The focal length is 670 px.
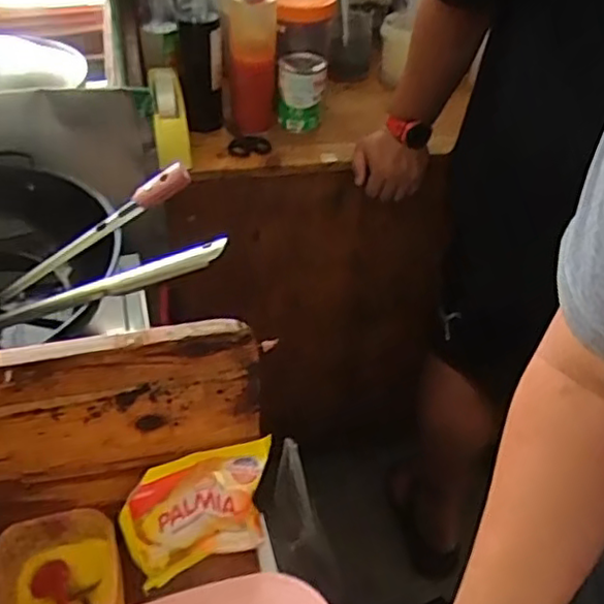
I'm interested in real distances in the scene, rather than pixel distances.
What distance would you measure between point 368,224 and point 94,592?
2.336 feet

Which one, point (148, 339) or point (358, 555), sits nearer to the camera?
point (148, 339)

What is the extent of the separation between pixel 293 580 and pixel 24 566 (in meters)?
0.241

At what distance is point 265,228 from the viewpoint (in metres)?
1.046

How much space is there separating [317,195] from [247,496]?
0.576 metres

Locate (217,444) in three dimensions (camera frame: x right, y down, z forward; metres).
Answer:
(-0.072, 0.121, 0.569)

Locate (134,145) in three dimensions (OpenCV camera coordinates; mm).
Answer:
(-209, -196, 835)

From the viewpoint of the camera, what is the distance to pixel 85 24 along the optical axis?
7.464 feet

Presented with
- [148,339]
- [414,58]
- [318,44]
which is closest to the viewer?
[148,339]

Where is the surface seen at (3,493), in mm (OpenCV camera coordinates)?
(-243, 155, 540)

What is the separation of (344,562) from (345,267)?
0.591 metres

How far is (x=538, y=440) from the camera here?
44.9 cm

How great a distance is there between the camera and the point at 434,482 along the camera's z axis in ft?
4.469

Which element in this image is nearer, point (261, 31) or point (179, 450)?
point (179, 450)

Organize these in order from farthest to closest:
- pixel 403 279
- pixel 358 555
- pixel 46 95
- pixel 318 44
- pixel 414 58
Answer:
1. pixel 358 555
2. pixel 403 279
3. pixel 318 44
4. pixel 414 58
5. pixel 46 95

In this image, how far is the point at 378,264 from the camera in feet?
3.762

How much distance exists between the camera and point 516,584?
0.452 m

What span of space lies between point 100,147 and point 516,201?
0.575 m

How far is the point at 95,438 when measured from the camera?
1.713 feet

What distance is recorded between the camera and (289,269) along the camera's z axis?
1101 millimetres

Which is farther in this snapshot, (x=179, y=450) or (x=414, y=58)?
(x=414, y=58)

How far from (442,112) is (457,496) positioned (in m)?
0.775

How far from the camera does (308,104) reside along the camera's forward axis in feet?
3.431
